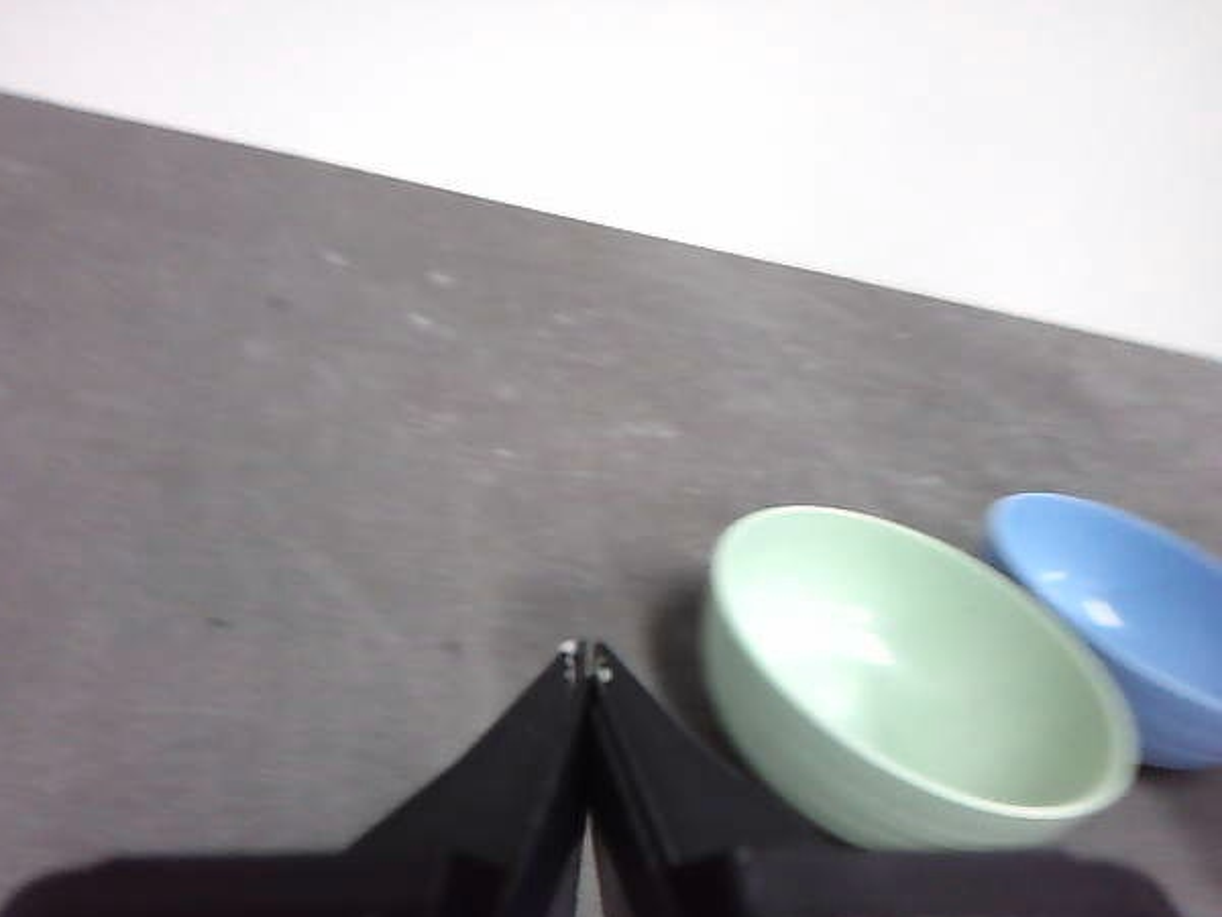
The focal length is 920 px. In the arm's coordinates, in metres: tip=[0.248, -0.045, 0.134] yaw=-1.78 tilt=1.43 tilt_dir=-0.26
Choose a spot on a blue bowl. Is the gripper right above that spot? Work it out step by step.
Blue bowl: at (1125, 612)
Spot straight below the gripper: below the image
Gap right in the image ≈ 0.288 m
Gap up in the image ≈ 0.243 m
Image right, in the arm's axes = (cos(yaw), sin(yaw)) = (cos(-1.78), sin(-1.78)) = (-0.208, -0.978)
Image up, in the arm's axes = (-sin(yaw), cos(yaw)) = (0.978, -0.208)
Move = gap right × image right + gap up × image up = 0.288 × (-0.208, -0.978) + 0.243 × (0.978, -0.208) = (0.178, -0.332) m
New position = tip + move = (0.248, -0.045) + (0.178, -0.332) = (0.426, -0.377) m
Distance to move = √(0.178² + (-0.332)²) = 0.377 m
Lined up (within 0.02 m)? 0.377 ≥ 0.02, so no
